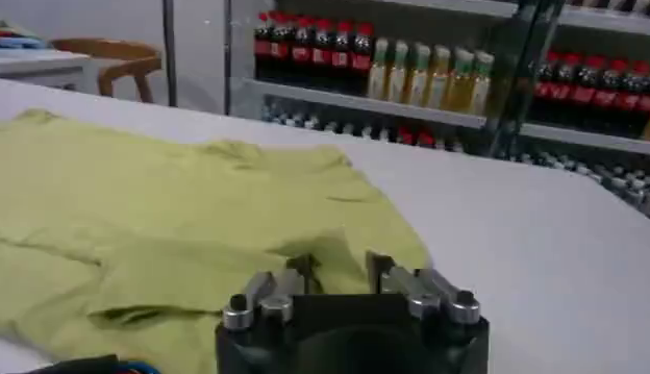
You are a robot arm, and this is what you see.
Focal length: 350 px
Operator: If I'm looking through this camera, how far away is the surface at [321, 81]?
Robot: 1297 millimeters.
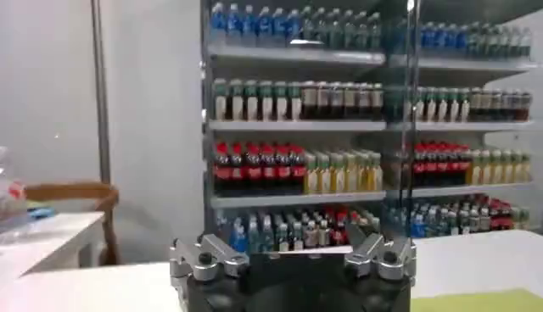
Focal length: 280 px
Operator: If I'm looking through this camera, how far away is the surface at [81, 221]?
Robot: 808 millimeters.
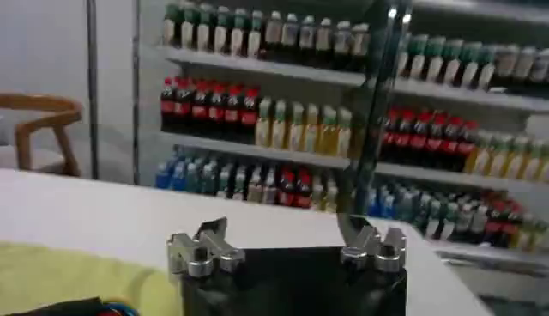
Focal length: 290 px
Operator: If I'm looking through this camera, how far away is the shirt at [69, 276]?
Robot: 309 millimeters.
